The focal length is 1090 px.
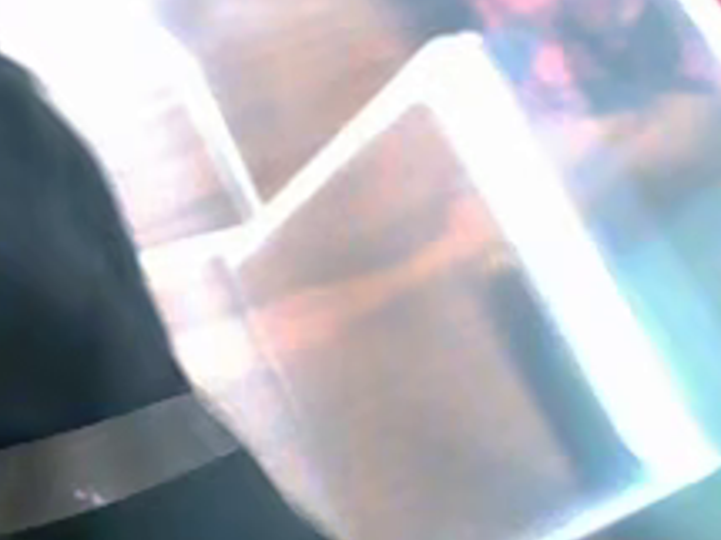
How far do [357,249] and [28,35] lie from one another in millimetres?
106

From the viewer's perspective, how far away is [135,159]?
11.13 inches

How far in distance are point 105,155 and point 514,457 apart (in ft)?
0.431

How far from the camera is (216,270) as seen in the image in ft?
0.915

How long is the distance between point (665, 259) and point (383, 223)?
0.119m

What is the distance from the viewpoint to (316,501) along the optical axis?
0.263m

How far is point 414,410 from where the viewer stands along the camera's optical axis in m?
0.285

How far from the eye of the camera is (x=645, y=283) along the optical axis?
0.200m

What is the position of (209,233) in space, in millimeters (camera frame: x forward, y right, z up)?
(283, -40, 10)

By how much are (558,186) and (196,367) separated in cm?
10.3

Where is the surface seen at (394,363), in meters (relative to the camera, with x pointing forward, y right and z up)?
(0.289, 0.007, -0.024)

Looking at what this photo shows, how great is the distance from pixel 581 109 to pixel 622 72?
1.1 centimetres

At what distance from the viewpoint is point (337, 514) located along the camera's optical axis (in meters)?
0.264

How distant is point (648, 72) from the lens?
18.5 centimetres

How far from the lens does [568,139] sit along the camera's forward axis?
0.203 m

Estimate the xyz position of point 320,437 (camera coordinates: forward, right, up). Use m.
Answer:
(0.271, -0.011, -0.041)

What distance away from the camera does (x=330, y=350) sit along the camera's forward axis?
28.3cm

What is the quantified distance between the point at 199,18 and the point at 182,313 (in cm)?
9.2
